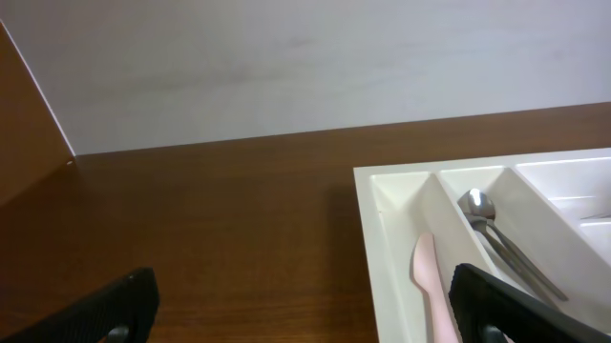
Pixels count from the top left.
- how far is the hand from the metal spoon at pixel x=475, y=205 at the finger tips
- About 320 mm from the metal spoon at pixel x=475, y=205.
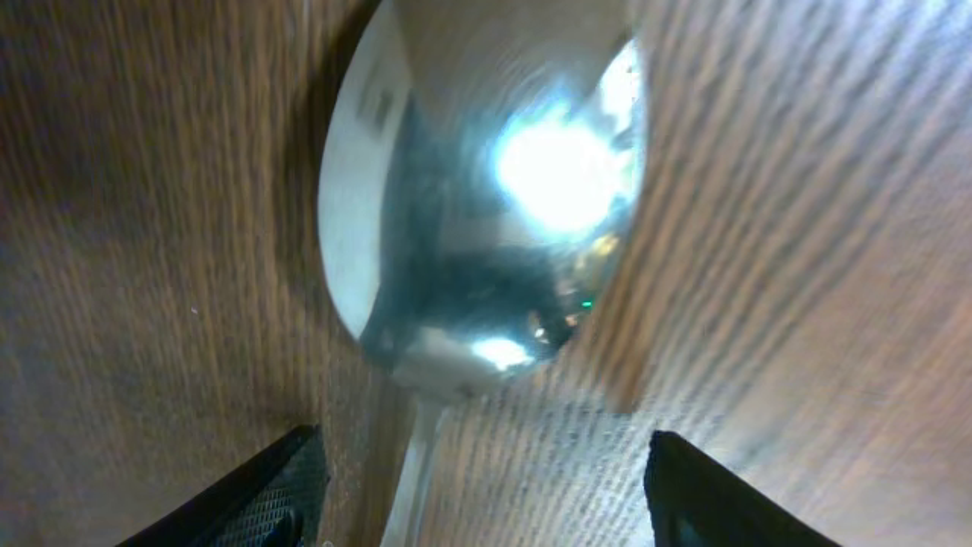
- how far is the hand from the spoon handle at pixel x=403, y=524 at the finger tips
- About 37 mm from the spoon handle at pixel x=403, y=524.
